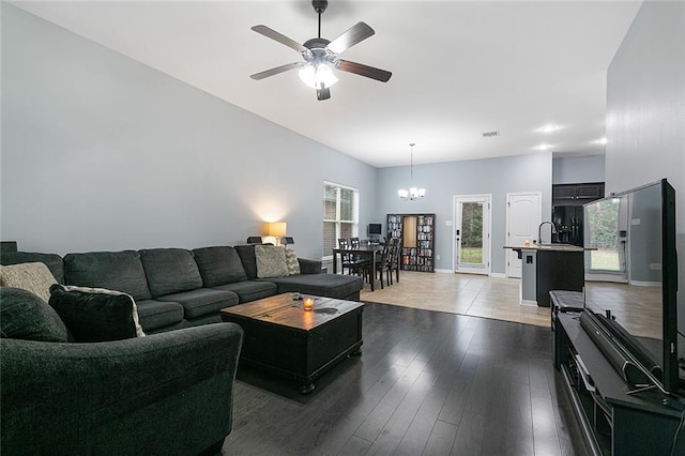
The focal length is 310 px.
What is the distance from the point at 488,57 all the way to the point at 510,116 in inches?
80.8

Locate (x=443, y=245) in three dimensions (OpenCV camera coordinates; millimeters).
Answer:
(2784, 486, 8398)

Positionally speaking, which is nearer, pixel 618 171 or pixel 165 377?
pixel 165 377

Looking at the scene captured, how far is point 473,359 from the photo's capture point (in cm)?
280

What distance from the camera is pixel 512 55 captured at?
124 inches

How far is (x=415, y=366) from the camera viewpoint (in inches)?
104

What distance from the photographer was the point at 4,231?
2.53 m

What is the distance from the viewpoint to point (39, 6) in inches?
102

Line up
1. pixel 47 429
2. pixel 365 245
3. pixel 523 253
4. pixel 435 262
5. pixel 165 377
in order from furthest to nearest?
pixel 435 262 → pixel 365 245 → pixel 523 253 → pixel 165 377 → pixel 47 429

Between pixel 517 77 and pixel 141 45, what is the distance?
4145mm

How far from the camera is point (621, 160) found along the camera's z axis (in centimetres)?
279

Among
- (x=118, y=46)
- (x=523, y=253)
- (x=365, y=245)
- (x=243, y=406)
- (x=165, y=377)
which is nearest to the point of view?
(x=165, y=377)

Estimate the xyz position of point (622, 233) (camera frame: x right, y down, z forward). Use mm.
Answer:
(1562, 33, 1703)

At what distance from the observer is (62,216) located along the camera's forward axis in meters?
2.88

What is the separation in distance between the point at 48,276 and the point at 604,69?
561cm

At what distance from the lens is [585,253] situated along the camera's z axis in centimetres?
237

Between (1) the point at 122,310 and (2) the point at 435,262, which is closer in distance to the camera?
(1) the point at 122,310

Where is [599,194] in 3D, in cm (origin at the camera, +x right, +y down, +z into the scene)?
(618, -81, 732)

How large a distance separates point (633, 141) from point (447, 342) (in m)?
2.40

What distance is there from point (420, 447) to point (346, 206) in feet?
21.3

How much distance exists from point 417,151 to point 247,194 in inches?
168

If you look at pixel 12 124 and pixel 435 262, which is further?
pixel 435 262

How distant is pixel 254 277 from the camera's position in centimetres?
422
